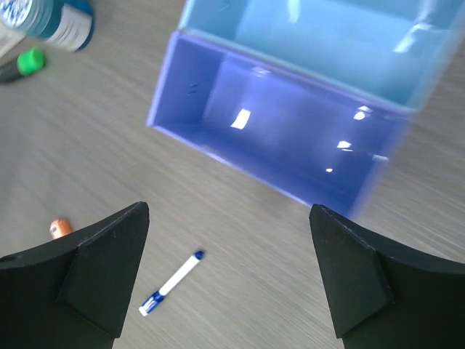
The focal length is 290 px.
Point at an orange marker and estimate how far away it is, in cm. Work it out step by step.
Location: (60, 227)
Edges: (50, 232), (70, 224)
Size in pixels = √((70 − 50)² + (232 − 224)²) = 22 px
Real size ≈ 2.8 cm
Distance from the camera = focal length × real size / size in pixels = 290 × 2.8 / 22 = 36.9 cm
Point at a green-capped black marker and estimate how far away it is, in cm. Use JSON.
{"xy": [30, 62], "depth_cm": 37.2}
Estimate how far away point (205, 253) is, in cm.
30.0
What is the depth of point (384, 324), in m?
0.076
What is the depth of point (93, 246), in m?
0.091
